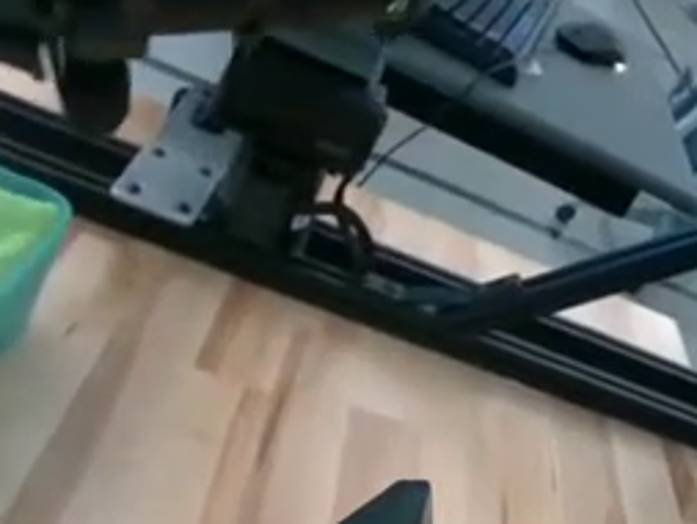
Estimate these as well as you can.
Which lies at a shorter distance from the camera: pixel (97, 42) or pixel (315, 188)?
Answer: pixel (97, 42)
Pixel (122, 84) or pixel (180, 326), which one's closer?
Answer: pixel (122, 84)
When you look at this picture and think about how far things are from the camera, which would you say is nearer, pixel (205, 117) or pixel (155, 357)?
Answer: pixel (155, 357)
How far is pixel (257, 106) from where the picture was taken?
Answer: 51.2 cm
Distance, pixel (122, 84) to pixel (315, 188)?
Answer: 20.1 cm
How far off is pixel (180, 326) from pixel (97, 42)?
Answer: 20.7 cm
